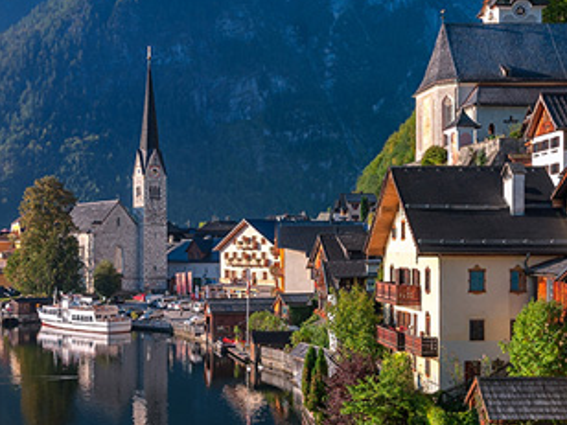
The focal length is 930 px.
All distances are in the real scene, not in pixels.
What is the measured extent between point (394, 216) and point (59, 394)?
98.1 feet

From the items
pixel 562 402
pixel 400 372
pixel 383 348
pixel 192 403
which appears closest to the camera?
pixel 562 402

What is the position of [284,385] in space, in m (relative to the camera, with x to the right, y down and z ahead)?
(0.05, 12.20, 65.47)

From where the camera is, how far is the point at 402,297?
43.2 m

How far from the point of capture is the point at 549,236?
40883mm

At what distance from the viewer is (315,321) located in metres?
69.5

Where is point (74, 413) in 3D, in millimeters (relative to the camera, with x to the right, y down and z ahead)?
(-13107, 12599, 57449)

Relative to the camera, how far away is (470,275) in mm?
40172

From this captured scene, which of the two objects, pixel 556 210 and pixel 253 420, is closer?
pixel 556 210

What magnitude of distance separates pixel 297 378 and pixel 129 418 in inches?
512

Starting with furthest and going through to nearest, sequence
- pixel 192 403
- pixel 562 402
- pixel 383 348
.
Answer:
pixel 192 403
pixel 383 348
pixel 562 402

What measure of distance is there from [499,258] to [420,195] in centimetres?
490

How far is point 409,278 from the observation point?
4388 centimetres

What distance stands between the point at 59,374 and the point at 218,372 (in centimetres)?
1238

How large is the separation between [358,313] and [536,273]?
35.8ft

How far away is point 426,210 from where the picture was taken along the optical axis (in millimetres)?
41958

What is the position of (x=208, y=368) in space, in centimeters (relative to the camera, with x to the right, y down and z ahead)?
(-593, 1244, 7346)

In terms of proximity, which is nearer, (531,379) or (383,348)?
(531,379)

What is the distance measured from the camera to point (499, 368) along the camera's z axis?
1562 inches

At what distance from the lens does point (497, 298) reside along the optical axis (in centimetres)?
4022

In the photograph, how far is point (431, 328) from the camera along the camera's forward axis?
40603 millimetres

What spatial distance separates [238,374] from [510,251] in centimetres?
3545
